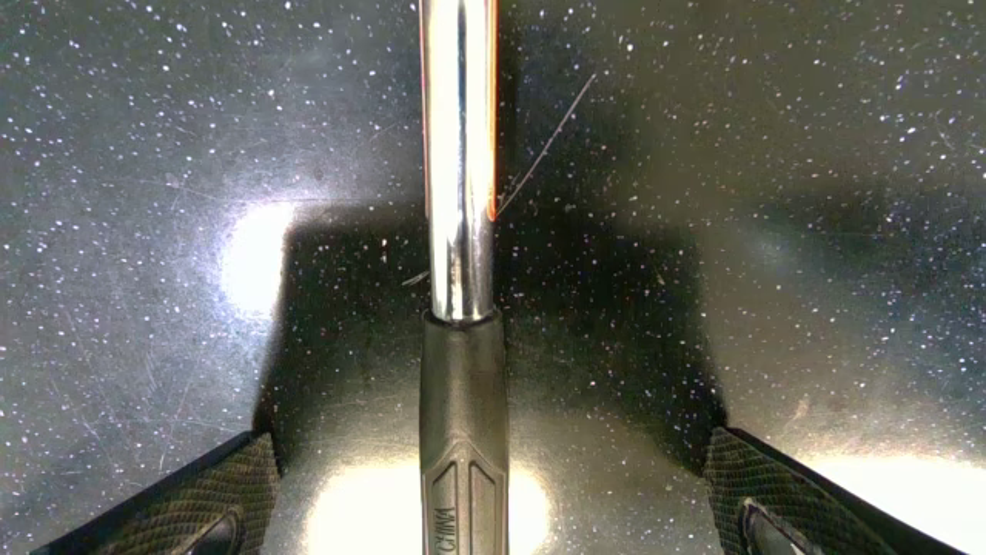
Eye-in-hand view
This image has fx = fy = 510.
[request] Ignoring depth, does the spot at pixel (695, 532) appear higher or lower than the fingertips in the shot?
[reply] lower
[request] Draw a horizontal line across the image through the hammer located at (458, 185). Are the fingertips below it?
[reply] yes
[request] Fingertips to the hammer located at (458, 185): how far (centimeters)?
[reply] 5.2 cm
